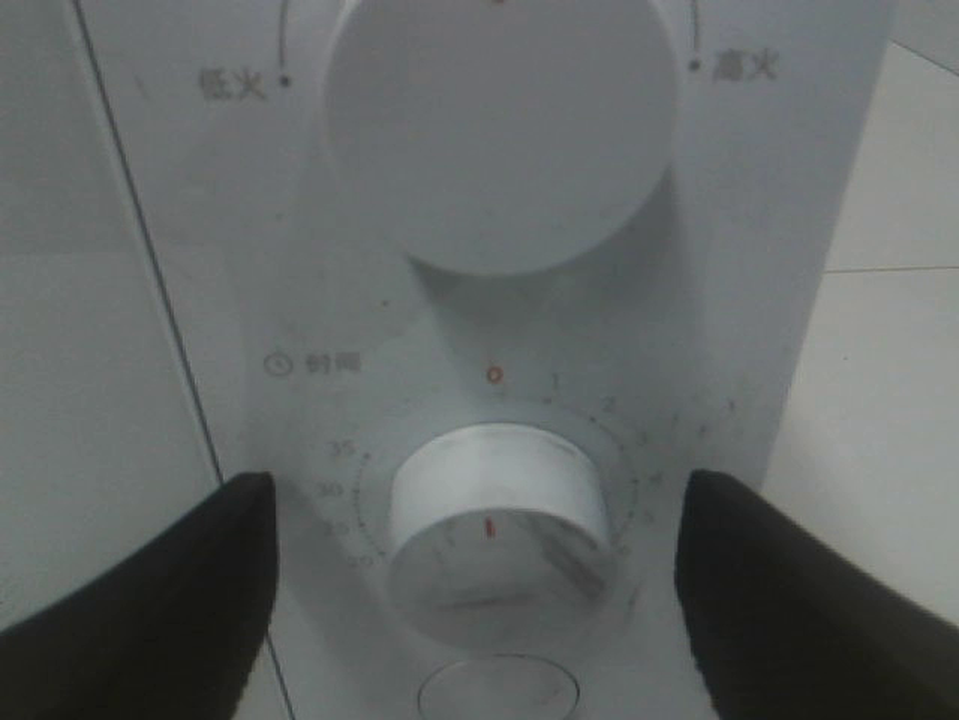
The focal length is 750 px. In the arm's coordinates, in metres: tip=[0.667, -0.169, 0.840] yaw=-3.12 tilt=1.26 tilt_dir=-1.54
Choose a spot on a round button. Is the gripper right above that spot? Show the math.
Round button: at (498, 131)
Where the gripper would land: (480, 525)
Error right in the picture ≈ 0.001 m
Error up in the picture ≈ -0.003 m
Picture right, in the arm's axes = (cos(yaw), sin(yaw)) = (cos(-3.12), sin(-3.12)) = (-1.000, -0.022)
Picture up, in the arm's axes = (-sin(yaw), cos(yaw)) = (0.022, -1.000)
Move = error right · picture right + error up · picture up = 0.001 · (-1.000, -0.022) + (-0.003) · (0.022, -1.000) = (-0.001, 0.003) m
Target = tip + move = (0.667, -0.169) + (-0.001, 0.003) = (0.666, -0.166) m
Length of the move = √((-0.001)² + 0.003²) = 0.003 m
Lined up (within 0.02 m)? 0.003 < 0.02, so yes
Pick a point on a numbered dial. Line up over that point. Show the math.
Numbered dial: at (501, 563)
Where the gripper would land: (480, 525)
Error right in the picture ≈ 0.003 m
Error up in the picture ≈ -0.007 m
Picture right, in the arm's axes = (cos(yaw), sin(yaw)) = (cos(-3.12), sin(-3.12)) = (-1.000, -0.022)
Picture up, in the arm's axes = (-sin(yaw), cos(yaw)) = (0.022, -1.000)
Move = error right · picture right + error up · picture up = 0.003 · (-1.000, -0.022) + (-0.007) · (0.022, -1.000) = (-0.003, 0.007) m
Target = tip + move = (0.667, -0.169) + (-0.003, 0.007) = (0.664, -0.162) m
Length of the move = √((-0.003)² + 0.007²) = 0.008 m
Lined up before moving (within 0.02 m)? 0.008 < 0.02, so yes
